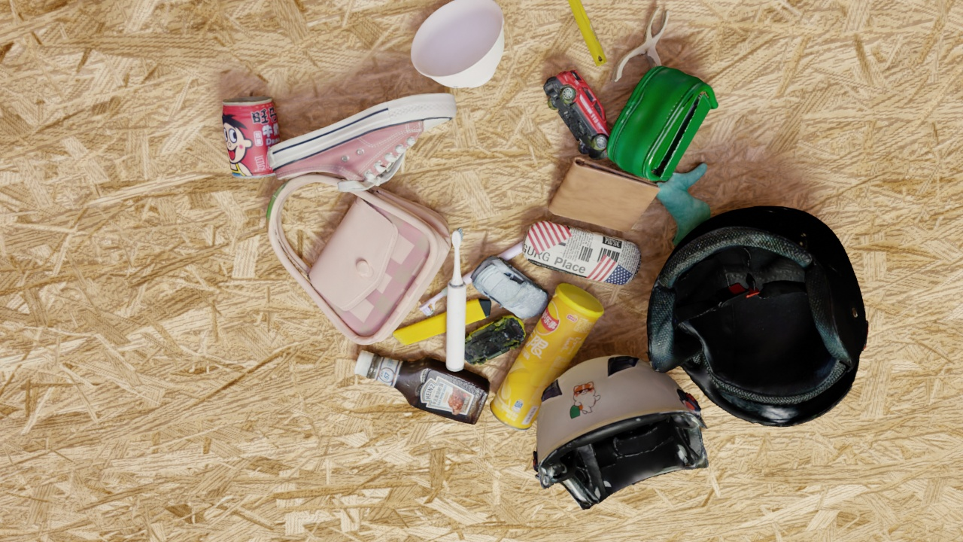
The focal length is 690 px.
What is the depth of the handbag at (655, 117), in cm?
83.1
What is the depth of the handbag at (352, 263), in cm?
91.8
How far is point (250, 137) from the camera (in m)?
0.837
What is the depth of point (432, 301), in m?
0.944
